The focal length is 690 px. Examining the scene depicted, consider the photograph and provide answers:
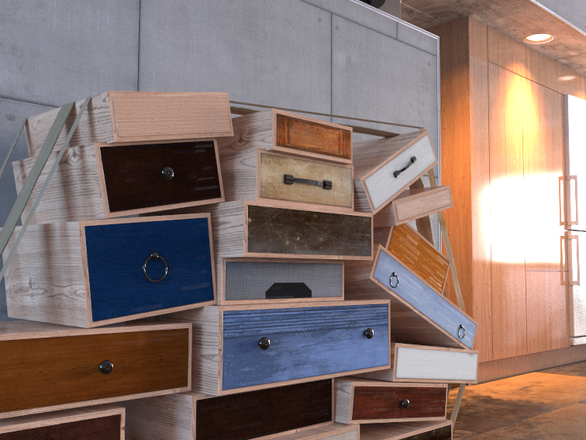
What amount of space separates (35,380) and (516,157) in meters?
4.61

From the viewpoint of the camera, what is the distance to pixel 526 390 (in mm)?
4559

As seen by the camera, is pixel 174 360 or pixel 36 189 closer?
pixel 174 360

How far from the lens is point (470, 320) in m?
2.62

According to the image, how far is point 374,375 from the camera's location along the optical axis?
7.66ft

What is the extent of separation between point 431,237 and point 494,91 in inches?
116

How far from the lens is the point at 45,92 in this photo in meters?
2.30

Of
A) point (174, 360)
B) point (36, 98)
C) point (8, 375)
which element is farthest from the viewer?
point (36, 98)

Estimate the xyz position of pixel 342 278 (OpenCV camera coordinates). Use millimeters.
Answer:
(161, 187, 2195)

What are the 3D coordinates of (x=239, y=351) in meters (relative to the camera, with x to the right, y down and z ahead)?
(-0.14, 0.35, 1.83)

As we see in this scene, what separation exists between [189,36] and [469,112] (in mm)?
2827

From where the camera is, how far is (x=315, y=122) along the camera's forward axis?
202cm

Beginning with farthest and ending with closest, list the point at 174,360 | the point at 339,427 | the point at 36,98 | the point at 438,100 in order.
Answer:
1. the point at 438,100
2. the point at 36,98
3. the point at 339,427
4. the point at 174,360

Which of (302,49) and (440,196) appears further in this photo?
(302,49)

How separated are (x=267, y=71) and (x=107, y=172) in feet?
4.68

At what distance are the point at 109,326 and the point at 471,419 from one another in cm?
255

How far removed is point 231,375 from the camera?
71.4 inches

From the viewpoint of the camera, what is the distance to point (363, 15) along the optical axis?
3.42 meters

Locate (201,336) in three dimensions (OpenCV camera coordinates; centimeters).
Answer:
(-24, 31, 185)

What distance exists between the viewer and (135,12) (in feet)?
8.35

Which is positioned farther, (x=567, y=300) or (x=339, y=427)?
(x=567, y=300)

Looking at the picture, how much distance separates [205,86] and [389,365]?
1.30 m

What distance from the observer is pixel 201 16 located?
2.74 m
